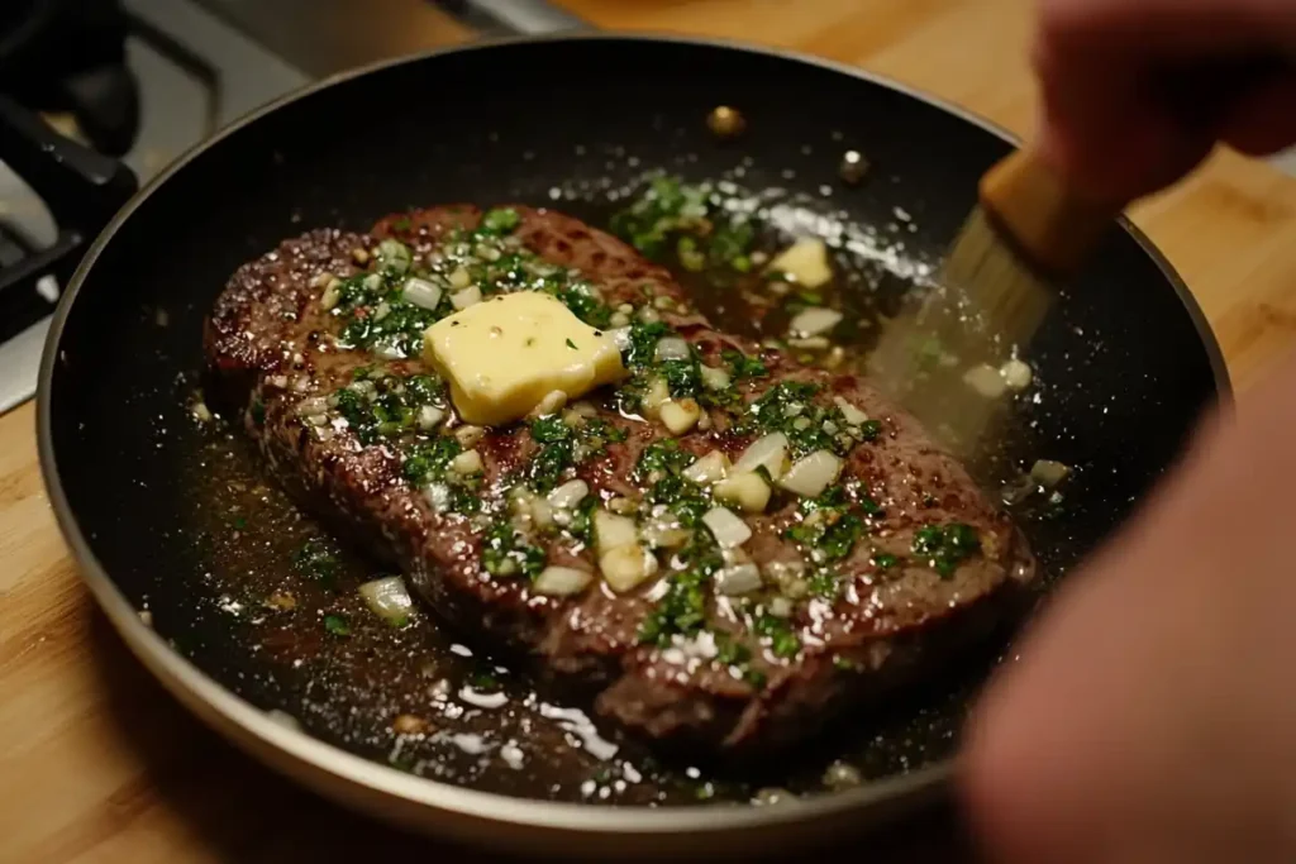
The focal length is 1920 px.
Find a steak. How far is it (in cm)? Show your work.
Pixel: (613, 452)
Edge pixels: (218, 304), (970, 647)
Size in pixels = √((970 − 218)² + (647 − 304)²) = 827 px
Real size ≈ 20.0 cm
Distance = focal length × real size / size in pixels = 1920 × 20.0 / 827 = 46.4 cm
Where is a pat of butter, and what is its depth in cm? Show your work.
Pixel: (519, 357)
Edge pixels: (425, 359), (619, 354)
Size in pixels = √((619 − 425)² + (359 − 354)²) = 194 px
Real size ≈ 4.8 cm
Distance = focal length × real size / size in pixels = 1920 × 4.8 / 194 = 47.5 cm
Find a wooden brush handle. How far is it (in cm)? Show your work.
Pixel: (1043, 213)
Edge pixels: (987, 171), (1090, 249)
Size in pixels = √((1090 − 987)² + (249 − 171)²) = 129 px
Real size ≈ 3.1 cm
Distance = focal length × real size / size in pixels = 1920 × 3.1 / 129 = 46.1 cm
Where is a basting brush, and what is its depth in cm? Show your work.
Pixel: (986, 300)
Edge pixels: (919, 419), (1057, 177)
Size in pixels = √((1057 − 919)² + (419 − 177)²) = 279 px
Real size ≈ 7.1 cm
Distance = focal length × real size / size in pixels = 1920 × 7.1 / 279 = 48.9 cm
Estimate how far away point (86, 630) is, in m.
0.46
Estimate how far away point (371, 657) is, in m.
0.46
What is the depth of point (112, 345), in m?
0.50
